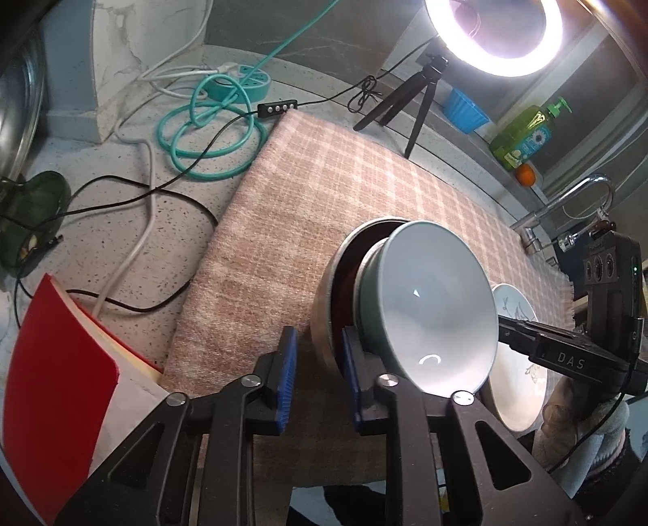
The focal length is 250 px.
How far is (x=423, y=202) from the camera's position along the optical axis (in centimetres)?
31.5

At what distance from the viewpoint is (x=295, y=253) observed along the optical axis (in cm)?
21.1

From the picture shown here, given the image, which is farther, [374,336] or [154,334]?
[154,334]

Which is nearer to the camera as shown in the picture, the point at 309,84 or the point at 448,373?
the point at 448,373

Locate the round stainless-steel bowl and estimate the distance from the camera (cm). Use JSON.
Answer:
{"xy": [322, 308], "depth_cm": 13.2}

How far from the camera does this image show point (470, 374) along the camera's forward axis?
120 millimetres

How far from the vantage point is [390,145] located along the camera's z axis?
0.417 m

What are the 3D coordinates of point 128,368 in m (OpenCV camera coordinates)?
(-0.126, 0.066, 0.119)

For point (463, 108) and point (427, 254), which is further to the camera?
point (463, 108)

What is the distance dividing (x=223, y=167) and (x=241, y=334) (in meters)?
0.194

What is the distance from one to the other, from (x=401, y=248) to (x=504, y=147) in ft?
1.981

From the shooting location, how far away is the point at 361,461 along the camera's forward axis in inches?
6.18

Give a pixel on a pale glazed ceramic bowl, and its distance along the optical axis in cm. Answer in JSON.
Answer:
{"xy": [429, 316], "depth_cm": 14.1}

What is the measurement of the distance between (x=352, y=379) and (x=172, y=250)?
0.193 m

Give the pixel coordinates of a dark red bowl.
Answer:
(344, 283)

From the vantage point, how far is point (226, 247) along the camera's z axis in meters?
0.186

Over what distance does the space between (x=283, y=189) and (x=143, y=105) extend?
0.293 m

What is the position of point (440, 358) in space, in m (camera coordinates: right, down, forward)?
(0.072, 0.054, 0.129)

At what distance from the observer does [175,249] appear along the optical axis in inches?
7.82

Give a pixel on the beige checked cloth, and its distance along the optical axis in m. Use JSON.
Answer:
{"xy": [324, 182], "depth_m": 0.256}

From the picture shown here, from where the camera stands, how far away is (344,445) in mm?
159
